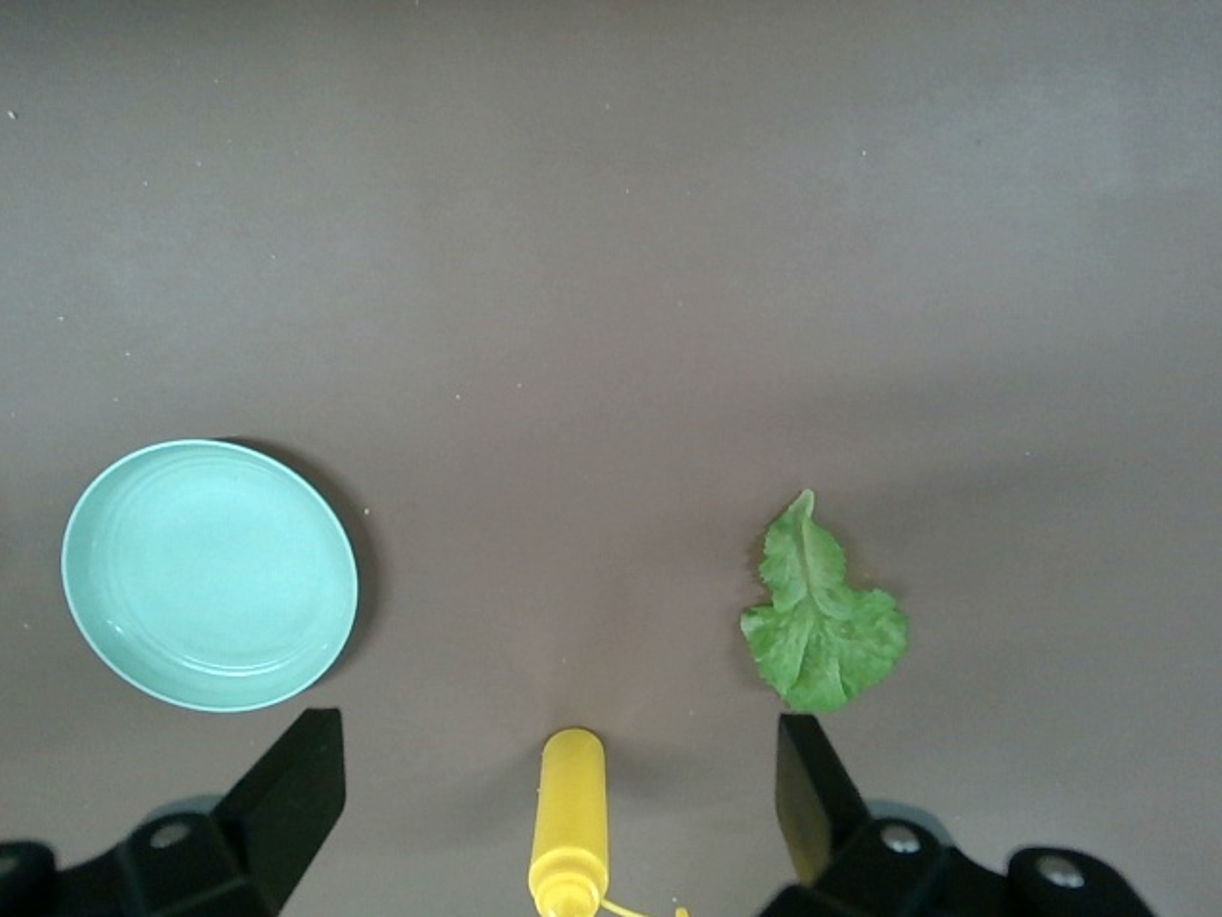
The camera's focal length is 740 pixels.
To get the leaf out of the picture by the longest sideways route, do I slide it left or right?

Left.

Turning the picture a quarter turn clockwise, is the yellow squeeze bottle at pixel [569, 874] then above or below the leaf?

Above.

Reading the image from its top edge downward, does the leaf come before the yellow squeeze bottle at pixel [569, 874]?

Yes.

